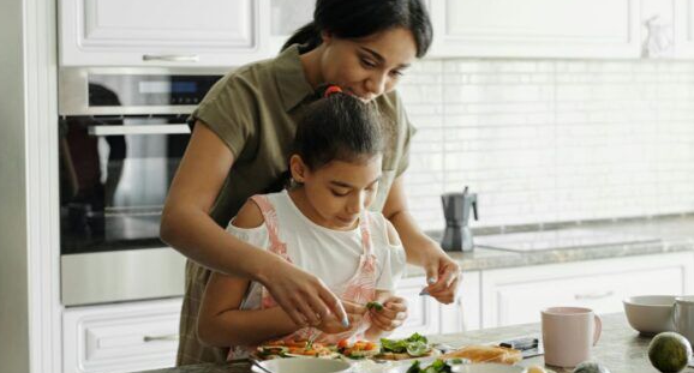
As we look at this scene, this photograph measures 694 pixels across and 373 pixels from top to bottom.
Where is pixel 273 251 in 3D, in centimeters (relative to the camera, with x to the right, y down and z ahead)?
(-13, 12, 217)

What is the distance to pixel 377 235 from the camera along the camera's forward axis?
230 centimetres

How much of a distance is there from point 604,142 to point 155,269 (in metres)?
2.19

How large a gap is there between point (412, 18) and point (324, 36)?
7.0 inches

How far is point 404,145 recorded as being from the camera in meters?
2.52

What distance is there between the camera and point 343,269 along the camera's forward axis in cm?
222

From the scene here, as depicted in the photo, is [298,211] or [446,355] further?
[298,211]

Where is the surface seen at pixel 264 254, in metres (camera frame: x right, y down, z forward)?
(-0.14, 0.11, 1.98)

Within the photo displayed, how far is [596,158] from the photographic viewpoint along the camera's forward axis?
4944 mm

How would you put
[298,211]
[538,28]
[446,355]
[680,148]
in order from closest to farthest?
[446,355]
[298,211]
[538,28]
[680,148]

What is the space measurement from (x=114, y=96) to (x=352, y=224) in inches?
57.6

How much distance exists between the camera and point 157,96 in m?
3.56

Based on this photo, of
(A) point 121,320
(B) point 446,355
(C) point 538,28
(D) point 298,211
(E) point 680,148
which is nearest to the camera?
(B) point 446,355

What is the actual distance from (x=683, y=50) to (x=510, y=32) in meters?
0.83

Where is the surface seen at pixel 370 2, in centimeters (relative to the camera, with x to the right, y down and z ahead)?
(4, -33, 217)

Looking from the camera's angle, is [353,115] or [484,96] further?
[484,96]

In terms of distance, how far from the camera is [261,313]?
81.7 inches

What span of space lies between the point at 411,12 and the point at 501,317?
189cm

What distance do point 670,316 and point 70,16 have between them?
188 cm

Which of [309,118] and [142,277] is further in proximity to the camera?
[142,277]

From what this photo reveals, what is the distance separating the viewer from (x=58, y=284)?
11.2ft

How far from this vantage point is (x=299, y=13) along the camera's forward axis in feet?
12.6

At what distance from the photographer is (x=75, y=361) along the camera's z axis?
3411 millimetres
